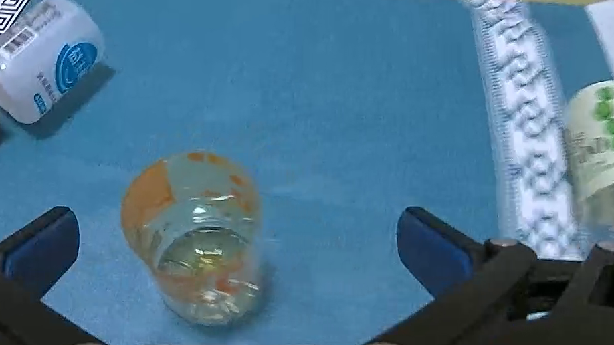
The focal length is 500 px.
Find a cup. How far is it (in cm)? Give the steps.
Position in the image: (191, 212)
Edges: (126, 239), (256, 237)
Size in the image = √((256 − 126)² + (239 − 237)²) = 130 px
True size ≈ 5.6 cm
Depth = focal length × true size / size in the image = 500 × 5.6 / 130 = 21.5 cm
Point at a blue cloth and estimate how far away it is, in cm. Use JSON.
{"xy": [347, 97], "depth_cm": 34.7}
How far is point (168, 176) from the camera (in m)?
0.220
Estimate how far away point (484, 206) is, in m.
0.289
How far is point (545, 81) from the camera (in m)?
0.354
